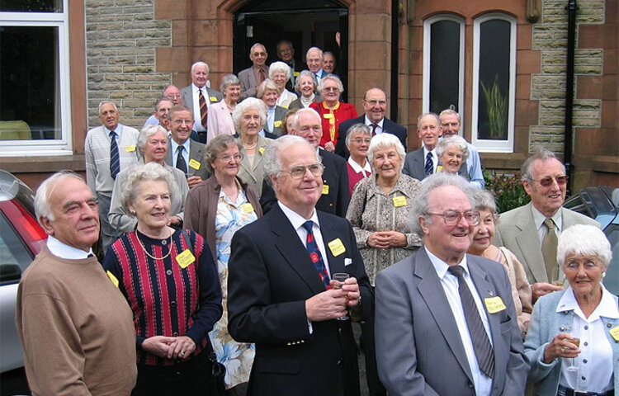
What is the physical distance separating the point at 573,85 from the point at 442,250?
8449 millimetres

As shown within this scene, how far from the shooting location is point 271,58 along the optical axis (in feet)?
43.8

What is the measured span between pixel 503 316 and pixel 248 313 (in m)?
1.20

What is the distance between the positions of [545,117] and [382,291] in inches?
338

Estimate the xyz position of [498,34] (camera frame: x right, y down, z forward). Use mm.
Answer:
(3055, -2654, 11422)

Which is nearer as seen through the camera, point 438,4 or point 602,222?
point 602,222

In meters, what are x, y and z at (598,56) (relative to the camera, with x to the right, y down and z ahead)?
(4.39, -2.15, 10.71)

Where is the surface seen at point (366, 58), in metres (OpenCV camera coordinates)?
(0.85, -2.11, 10.63)

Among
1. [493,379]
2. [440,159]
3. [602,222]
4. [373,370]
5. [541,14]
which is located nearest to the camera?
[493,379]

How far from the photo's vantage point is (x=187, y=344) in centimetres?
399

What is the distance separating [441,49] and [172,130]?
5958mm

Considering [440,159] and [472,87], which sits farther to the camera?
[472,87]

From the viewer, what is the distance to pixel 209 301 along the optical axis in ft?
13.7

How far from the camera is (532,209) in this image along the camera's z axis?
15.7 feet

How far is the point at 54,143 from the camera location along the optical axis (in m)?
12.3

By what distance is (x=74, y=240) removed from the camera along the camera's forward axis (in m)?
3.22

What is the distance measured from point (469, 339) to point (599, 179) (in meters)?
8.36

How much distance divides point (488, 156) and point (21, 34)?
26.8 ft

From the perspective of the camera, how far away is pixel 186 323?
13.4ft

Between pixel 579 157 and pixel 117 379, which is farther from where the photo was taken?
pixel 579 157

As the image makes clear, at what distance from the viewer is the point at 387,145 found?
5543mm

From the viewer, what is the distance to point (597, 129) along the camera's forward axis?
35.3 feet

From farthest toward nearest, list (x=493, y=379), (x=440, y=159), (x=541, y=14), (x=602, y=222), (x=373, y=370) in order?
(x=541, y=14) > (x=440, y=159) > (x=602, y=222) > (x=373, y=370) > (x=493, y=379)
